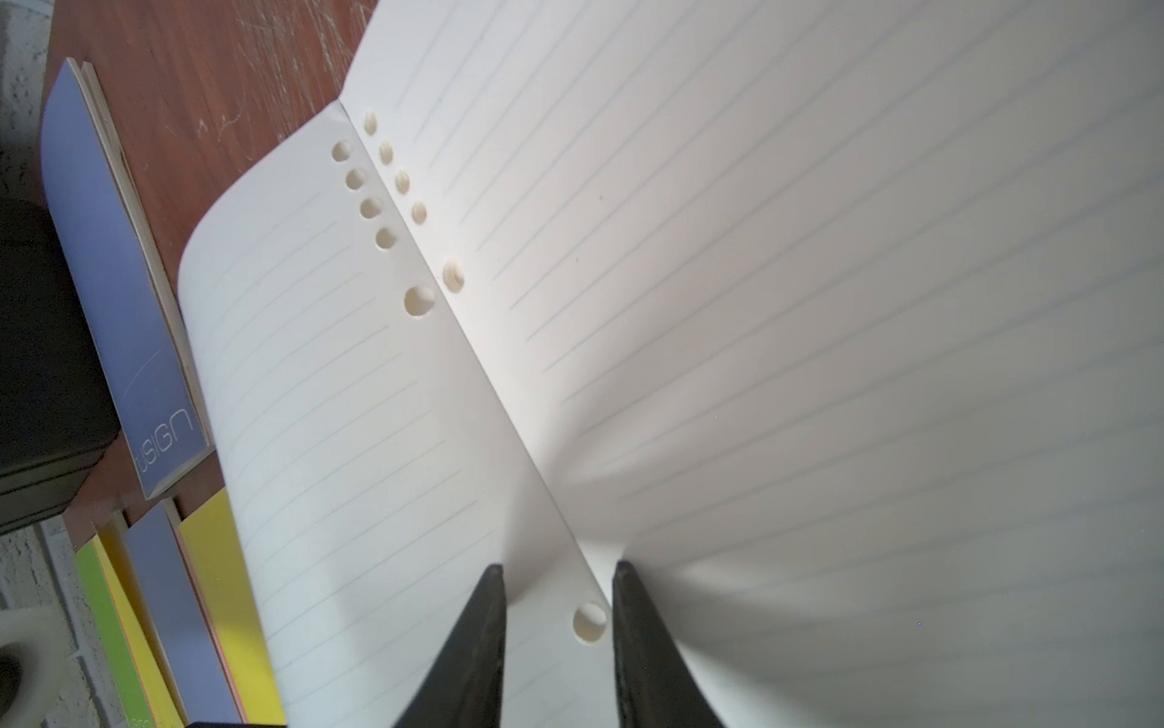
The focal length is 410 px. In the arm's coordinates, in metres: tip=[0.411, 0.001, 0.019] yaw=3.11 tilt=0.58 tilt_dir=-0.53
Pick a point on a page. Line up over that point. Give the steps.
Page: pixel (385, 489)
Going straight down, the gripper lands at: (580, 578)
Gap right in the picture ~ -0.051 m
Gap up in the picture ~ 0.014 m
Picture right, in the arm's axes = (cos(yaw), sin(yaw)) = (cos(3.11), sin(3.11)) = (-1.000, 0.032)
Picture up, in the arm's axes = (-sin(yaw), cos(yaw)) = (-0.032, -1.000)
Move = gap right * picture right + gap up * picture up = -0.051 * (-1.000, 0.032) + 0.014 * (-0.032, -1.000) = (0.051, -0.016) m
New position = tip + move = (0.411, 0.001) + (0.051, -0.016) = (0.462, -0.015) m
Length of the move = sqrt(0.051**2 + (-0.016)**2) = 0.053 m
Lined up already (within 0.02 m)? 0.053 >= 0.02, so no
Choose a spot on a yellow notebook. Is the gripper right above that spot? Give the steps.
Yellow notebook: pixel (216, 565)
Going straight down, the gripper lands at: (580, 578)
Gap right in the picture ~ -0.235 m
Gap up in the picture ~ -0.087 m (measured in the arm's xy plane; from this camera angle, the point appears above the landing spot)
Picture right, in the arm's axes = (cos(yaw), sin(yaw)) = (cos(3.11), sin(3.11)) = (-1.000, 0.032)
Picture up, in the arm's axes = (-sin(yaw), cos(yaw)) = (-0.032, -1.000)
Move = gap right * picture right + gap up * picture up = -0.235 * (-1.000, 0.032) + (-0.087) * (-0.032, -1.000) = (0.238, 0.079) m
New position = tip + move = (0.411, 0.001) + (0.238, 0.079) = (0.649, 0.080) m
Length of the move = sqrt(0.238**2 + 0.079**2) = 0.251 m
Lined up (within 0.02 m)? 0.251 >= 0.02, so no
